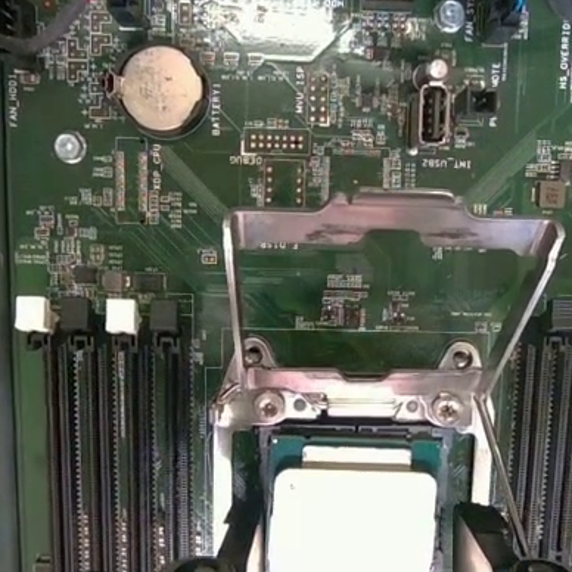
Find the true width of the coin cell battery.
About 2.4 cm

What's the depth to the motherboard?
About 15.1 cm

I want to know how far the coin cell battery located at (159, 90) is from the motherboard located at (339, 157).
About 4.7 cm

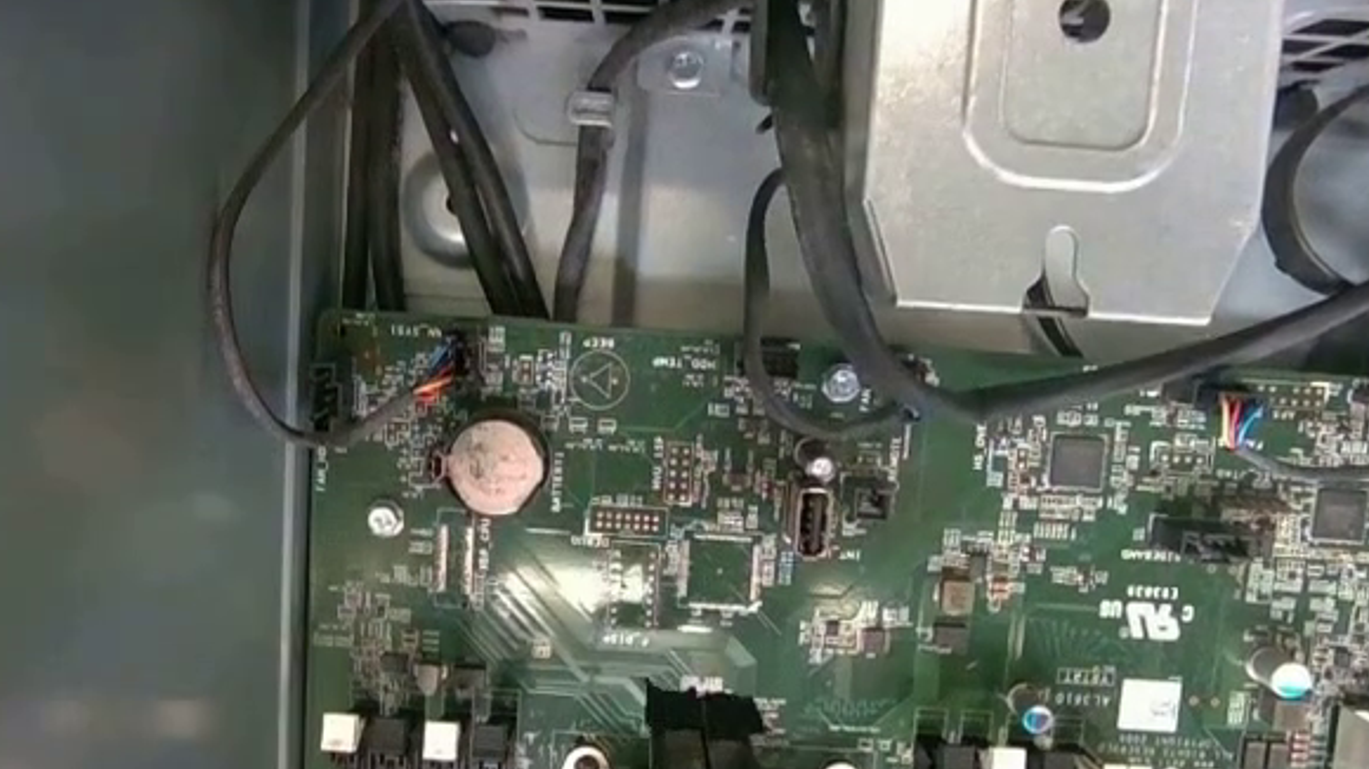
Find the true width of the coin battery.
About 2.1 cm

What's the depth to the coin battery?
About 19.5 cm

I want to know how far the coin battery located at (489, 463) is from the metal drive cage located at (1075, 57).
About 13.1 cm

